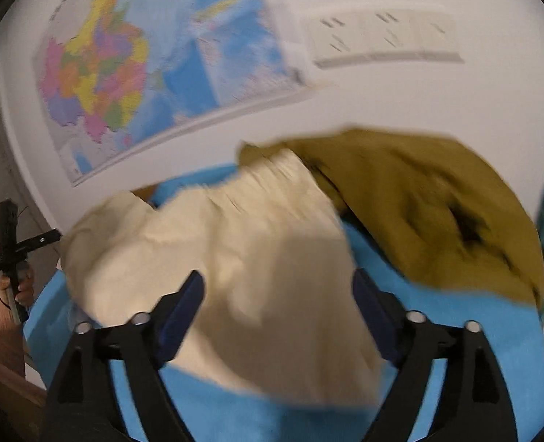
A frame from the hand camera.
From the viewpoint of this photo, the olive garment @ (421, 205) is 0.145 metres away.
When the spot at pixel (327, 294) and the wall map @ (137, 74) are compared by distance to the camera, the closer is the spot at pixel (327, 294).
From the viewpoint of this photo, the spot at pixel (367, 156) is 0.181 metres away.
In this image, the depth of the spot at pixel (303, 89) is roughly 0.291 metres.
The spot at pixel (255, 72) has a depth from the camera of 0.289 metres.
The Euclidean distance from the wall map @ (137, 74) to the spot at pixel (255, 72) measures 0.253 metres.
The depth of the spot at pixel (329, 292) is 0.156 metres.
